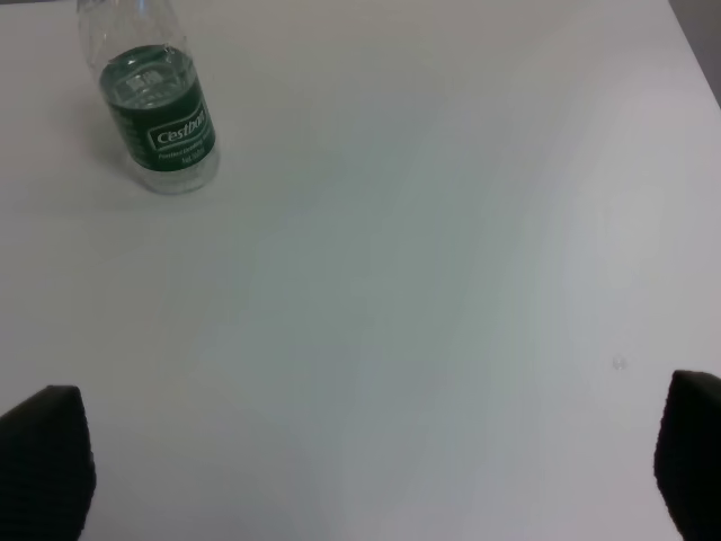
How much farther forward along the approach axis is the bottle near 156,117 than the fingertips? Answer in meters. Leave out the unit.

0.317

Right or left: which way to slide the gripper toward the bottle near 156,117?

left

